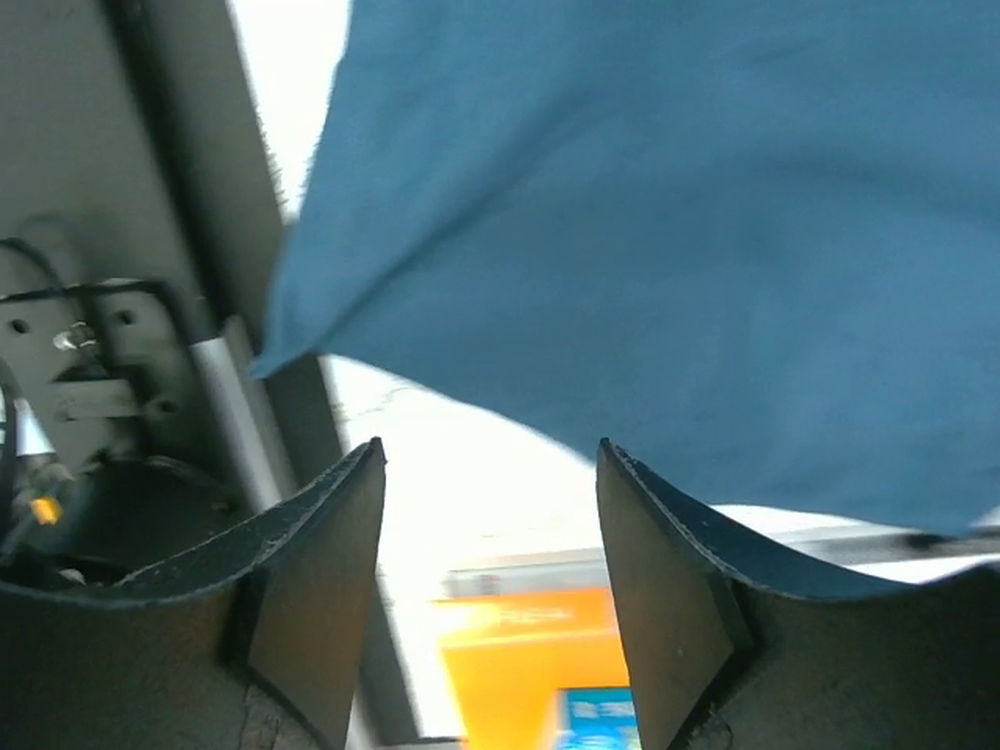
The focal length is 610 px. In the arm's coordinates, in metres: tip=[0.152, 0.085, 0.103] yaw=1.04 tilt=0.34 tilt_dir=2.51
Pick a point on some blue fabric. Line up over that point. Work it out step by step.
Blue fabric: at (689, 230)
Spot straight below the gripper: (481, 303)
Gap right in the image ~ 0.075 m
Gap up in the image ~ 0.028 m
Image right, in the arm's axes = (cos(yaw), sin(yaw)) = (cos(1.04), sin(1.04)) = (0.506, 0.862)
Image up, in the arm's axes = (-sin(yaw), cos(yaw)) = (-0.862, 0.506)
Move = gap right * image right + gap up * image up = 0.075 * (0.506, 0.862) + 0.028 * (-0.862, 0.506) = (0.014, 0.079) m
New position = tip + move = (0.152, 0.085) + (0.014, 0.079) = (0.166, 0.164) m
Distance to move = sqrt(0.014**2 + 0.079**2) = 0.080 m
Lined up to begin with (within 0.02 m)? 0.080 >= 0.02, so no
